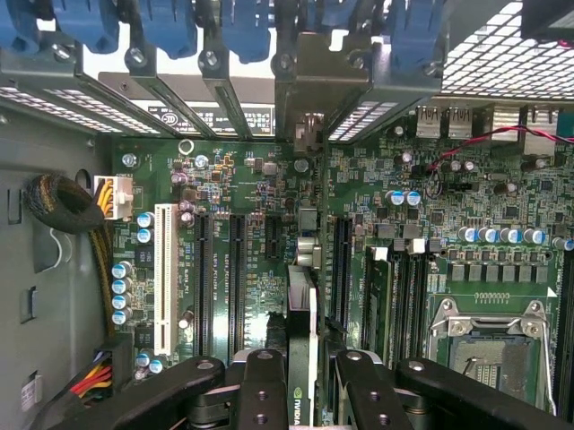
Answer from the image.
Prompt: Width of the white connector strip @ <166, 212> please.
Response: 1.2 cm

